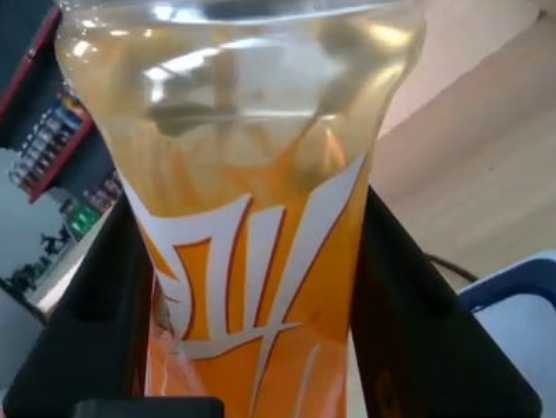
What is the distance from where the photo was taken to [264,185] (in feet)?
0.25

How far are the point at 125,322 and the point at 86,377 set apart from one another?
0.01m

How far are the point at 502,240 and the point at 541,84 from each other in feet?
0.51

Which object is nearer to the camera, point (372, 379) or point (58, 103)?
point (372, 379)

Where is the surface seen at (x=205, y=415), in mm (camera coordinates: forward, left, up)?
(61, 10, -28)

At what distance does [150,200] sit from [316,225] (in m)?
0.03

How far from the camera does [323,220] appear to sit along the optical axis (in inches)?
3.26

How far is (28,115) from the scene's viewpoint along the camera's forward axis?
1.86m

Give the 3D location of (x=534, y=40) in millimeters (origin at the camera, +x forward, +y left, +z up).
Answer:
(446, -230, 153)

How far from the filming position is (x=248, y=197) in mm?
77

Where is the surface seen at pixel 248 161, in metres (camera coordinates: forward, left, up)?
(0.074, 0.005, 0.008)

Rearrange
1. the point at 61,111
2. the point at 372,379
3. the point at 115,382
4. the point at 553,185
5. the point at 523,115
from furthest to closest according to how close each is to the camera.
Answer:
the point at 61,111 > the point at 523,115 > the point at 553,185 > the point at 372,379 > the point at 115,382

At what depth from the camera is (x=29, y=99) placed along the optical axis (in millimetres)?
1817

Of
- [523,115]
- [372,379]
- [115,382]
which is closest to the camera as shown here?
[115,382]

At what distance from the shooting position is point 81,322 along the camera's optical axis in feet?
0.25

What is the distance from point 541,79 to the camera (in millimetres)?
408

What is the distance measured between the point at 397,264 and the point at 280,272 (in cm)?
2.5

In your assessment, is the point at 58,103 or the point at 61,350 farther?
the point at 58,103

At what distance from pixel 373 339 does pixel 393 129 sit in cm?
48.0

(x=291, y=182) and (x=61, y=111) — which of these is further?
(x=61, y=111)

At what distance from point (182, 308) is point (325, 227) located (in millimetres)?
31

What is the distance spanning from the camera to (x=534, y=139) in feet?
1.22

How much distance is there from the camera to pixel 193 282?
8.3 cm
